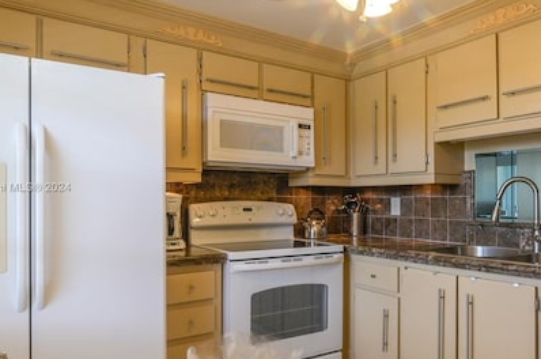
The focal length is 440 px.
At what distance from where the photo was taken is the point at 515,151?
247 centimetres

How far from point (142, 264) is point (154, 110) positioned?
650 mm

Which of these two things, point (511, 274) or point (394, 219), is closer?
point (511, 274)

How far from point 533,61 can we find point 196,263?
2032 millimetres

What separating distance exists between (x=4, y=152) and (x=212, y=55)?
1471 mm

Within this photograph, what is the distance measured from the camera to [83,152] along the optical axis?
1.83 m

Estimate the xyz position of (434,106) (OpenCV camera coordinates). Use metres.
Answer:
(1.03, -0.46, 2.65)

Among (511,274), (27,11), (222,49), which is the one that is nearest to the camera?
(511,274)

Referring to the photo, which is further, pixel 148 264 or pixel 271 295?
pixel 271 295

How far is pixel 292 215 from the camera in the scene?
3241mm

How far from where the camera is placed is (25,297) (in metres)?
1.68

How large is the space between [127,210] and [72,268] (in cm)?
29

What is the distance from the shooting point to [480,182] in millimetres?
2652

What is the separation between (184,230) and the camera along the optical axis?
2.96 m

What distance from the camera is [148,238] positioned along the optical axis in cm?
194

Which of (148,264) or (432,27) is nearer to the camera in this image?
(148,264)

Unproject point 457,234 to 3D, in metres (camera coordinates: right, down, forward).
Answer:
(1.23, 0.36, 2.75)

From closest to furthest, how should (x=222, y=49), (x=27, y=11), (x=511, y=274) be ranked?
1. (x=511, y=274)
2. (x=27, y=11)
3. (x=222, y=49)

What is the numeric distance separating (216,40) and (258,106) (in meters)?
0.49

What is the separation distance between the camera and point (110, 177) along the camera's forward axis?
1.88 meters

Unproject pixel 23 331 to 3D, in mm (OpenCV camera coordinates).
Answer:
(-864, 541, 1697)

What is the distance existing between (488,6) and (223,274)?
6.79ft

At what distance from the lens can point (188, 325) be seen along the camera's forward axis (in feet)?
7.84
